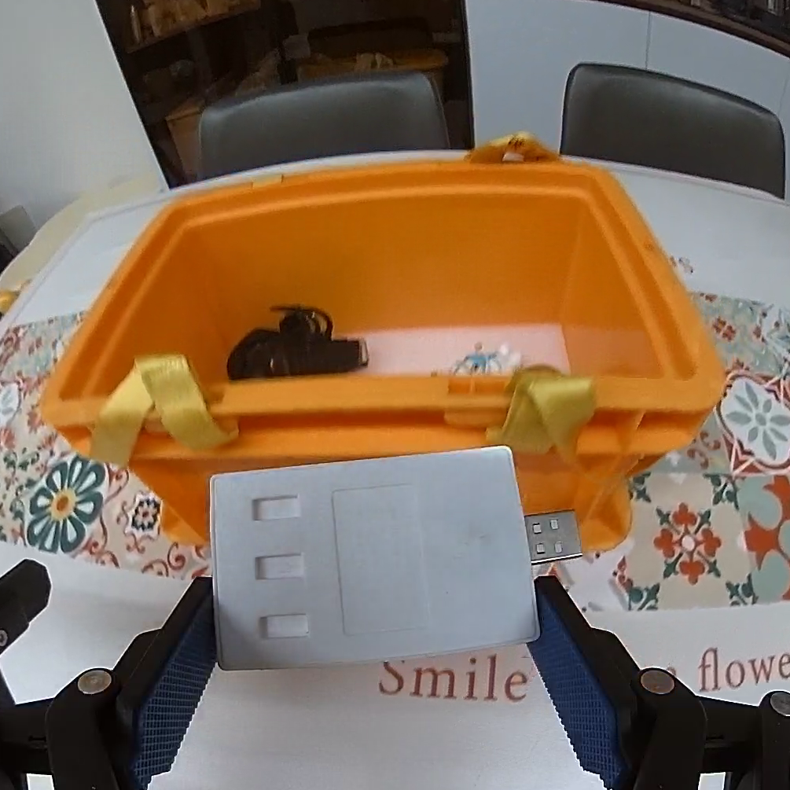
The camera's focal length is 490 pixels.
Suppose another picture is butted against this photo's right edge. Is the USB plug nearer that shared border than the opposite edge?
[A] yes
[B] no
[A] yes
If someone behind the camera can't find the USB plug, should I say check to the left or right of the white card-shaped gadget?
[A] left
[B] right
[B] right
